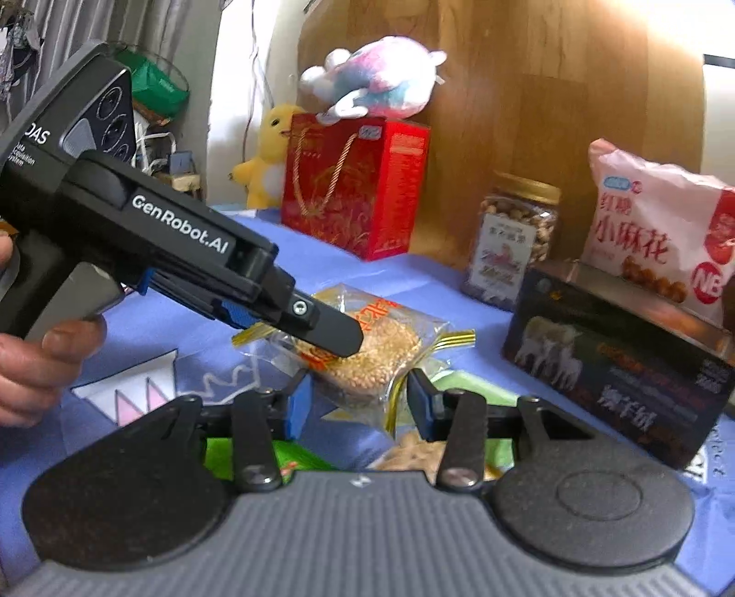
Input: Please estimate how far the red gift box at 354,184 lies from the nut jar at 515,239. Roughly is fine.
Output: 9 inches
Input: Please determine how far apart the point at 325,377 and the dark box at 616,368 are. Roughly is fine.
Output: roughly 7 inches
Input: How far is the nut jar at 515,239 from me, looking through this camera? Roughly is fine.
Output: Around 13 inches.
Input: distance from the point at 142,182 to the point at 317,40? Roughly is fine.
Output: Approximately 27 inches.
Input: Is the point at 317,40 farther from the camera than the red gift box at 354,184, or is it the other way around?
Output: The point at 317,40 is further away.
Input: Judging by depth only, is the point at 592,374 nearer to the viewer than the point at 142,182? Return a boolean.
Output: False
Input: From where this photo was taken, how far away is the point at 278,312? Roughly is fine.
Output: I'd say 5 inches.
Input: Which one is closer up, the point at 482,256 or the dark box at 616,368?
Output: The dark box at 616,368 is closer.
